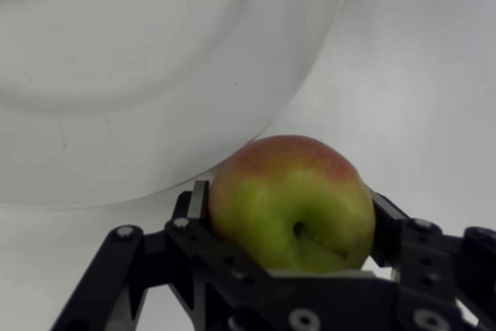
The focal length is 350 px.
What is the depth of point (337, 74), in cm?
20.3
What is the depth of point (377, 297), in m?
0.09
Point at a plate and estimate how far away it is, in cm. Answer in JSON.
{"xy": [67, 162], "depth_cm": 17.5}
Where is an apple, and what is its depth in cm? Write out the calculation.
Location: (287, 202)
Edge pixels: (209, 196), (373, 210)
Size in the image = √((373 − 209)² + (210 − 196)²) = 165 px
True size ≈ 6.2 cm
Depth = focal length × true size ÷ size in the image = 350 × 6.2 ÷ 165 = 13.2 cm
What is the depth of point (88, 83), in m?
0.17
